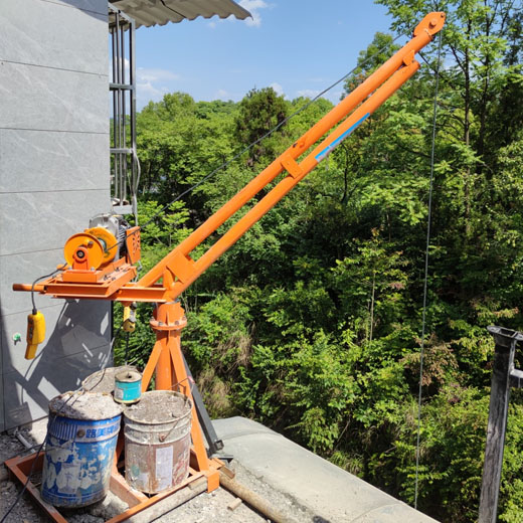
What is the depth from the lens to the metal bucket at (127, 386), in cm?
427.3
